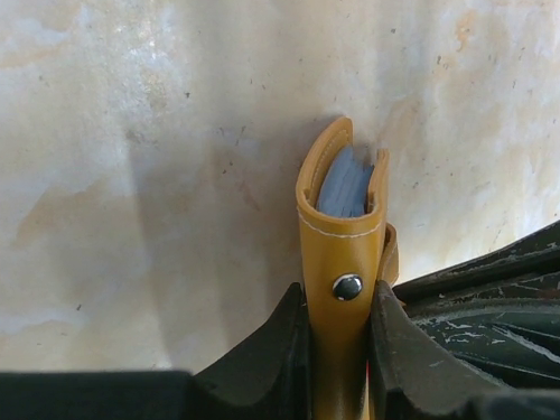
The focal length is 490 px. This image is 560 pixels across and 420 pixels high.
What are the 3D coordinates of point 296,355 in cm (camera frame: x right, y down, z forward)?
(0.3, 3.0, 10.0)

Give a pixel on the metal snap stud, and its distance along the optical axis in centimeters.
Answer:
(346, 287), 10.3 centimeters

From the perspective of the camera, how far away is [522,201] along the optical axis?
25.3 centimetres

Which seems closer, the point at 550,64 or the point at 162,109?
the point at 162,109

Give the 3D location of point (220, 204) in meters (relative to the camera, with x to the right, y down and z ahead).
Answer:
(-0.016, -0.001, 0.140)

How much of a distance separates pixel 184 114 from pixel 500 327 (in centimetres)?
10.7

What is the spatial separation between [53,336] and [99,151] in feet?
0.151

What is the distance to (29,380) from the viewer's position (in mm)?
36

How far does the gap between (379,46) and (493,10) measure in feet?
0.224

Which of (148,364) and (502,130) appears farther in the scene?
(502,130)

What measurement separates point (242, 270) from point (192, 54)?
0.064 meters

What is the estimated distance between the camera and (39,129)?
0.109 meters

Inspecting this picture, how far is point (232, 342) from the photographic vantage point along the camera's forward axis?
6.17 inches

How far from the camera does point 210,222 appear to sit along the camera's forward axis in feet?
0.457

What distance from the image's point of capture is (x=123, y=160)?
0.121m

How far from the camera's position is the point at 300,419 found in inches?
4.40

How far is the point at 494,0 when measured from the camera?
0.189 metres
